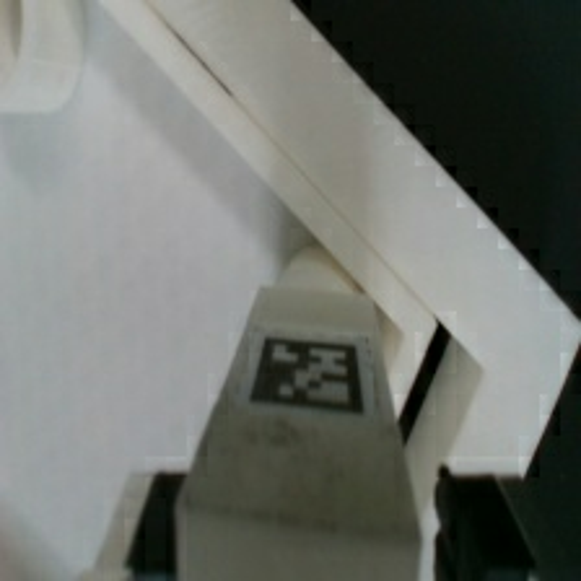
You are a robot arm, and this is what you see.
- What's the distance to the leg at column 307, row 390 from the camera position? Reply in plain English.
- That's 7.5 centimeters.
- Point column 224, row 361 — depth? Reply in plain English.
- Roughly 15.4 centimeters from the viewpoint.
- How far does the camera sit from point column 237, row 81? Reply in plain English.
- Close to 11.7 centimeters.
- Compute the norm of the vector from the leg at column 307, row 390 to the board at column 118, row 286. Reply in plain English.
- Estimated: 10.6 centimeters.
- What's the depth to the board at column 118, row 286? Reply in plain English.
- Its depth is about 15.5 centimeters.
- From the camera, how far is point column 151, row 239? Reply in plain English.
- Point column 151, row 239 sits about 15.2 centimeters away.
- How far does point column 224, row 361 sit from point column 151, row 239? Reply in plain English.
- About 3.7 centimeters.
